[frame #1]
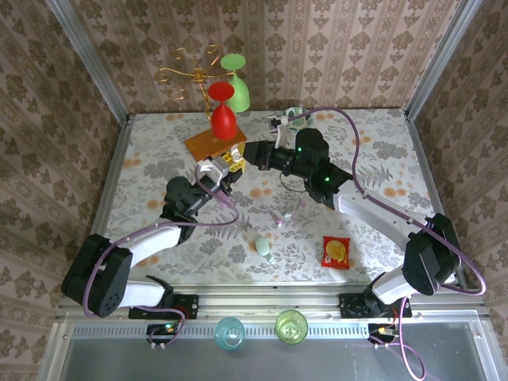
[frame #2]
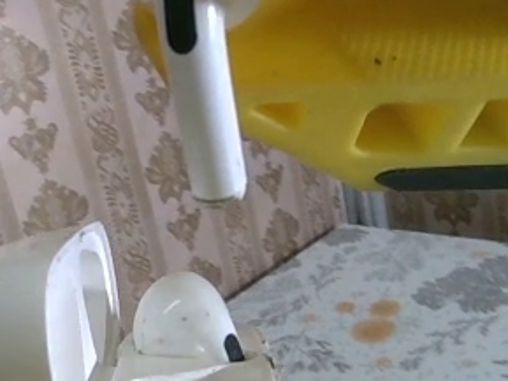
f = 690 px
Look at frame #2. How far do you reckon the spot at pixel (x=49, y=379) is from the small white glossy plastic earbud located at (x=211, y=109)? 3.0cm
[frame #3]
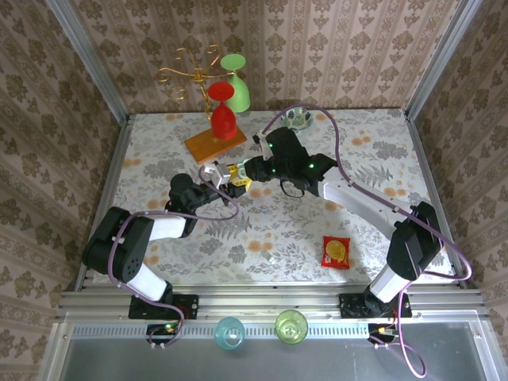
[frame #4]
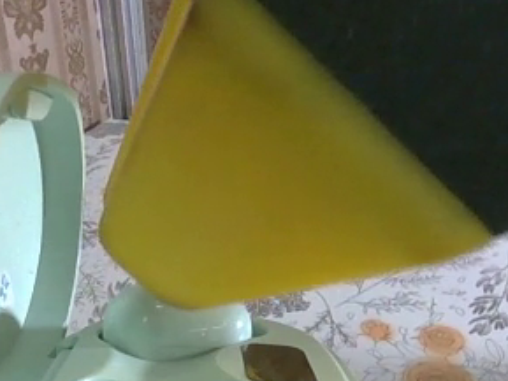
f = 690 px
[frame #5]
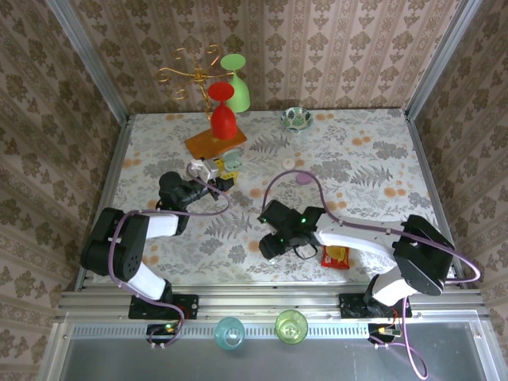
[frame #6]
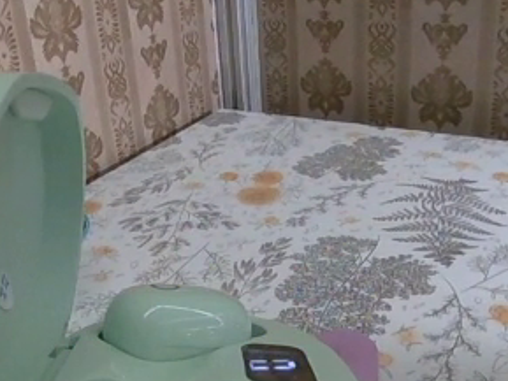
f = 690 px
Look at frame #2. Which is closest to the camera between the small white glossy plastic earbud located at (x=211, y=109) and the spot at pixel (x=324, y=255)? the small white glossy plastic earbud located at (x=211, y=109)
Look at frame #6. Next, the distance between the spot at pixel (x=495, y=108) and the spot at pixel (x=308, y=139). 20.6cm
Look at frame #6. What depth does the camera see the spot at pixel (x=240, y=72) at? 88.6cm
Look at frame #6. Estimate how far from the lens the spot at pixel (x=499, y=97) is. 76.5cm
